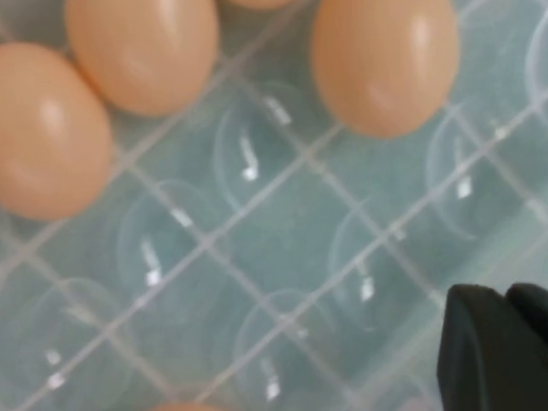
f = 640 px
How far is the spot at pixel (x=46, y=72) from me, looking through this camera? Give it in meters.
0.179 m, roughly.
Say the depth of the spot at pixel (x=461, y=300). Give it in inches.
Depth: 4.3 in.
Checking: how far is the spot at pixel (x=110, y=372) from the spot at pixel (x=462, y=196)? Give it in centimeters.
It comes to 13.8 cm.
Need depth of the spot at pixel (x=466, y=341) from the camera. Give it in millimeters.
It's 101 mm away.
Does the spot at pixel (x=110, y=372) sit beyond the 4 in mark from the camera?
Yep.
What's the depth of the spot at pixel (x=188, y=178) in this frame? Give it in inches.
Looks like 8.7 in.
